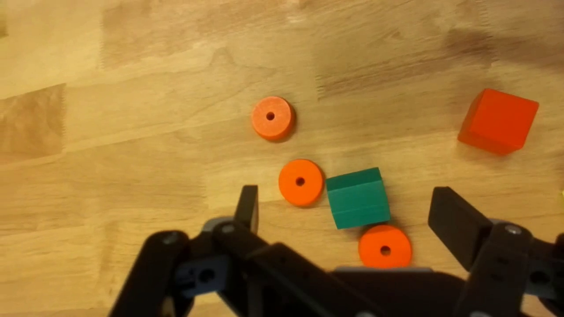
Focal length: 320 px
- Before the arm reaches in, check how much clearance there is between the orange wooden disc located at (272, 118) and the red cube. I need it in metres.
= 0.12
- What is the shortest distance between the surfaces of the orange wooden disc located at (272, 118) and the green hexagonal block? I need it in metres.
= 0.05
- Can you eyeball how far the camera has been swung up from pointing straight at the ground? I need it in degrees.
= 17
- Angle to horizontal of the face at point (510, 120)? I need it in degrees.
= 1
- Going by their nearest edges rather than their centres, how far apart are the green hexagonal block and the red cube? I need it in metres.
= 0.06
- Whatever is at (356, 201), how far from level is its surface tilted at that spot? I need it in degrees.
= 10
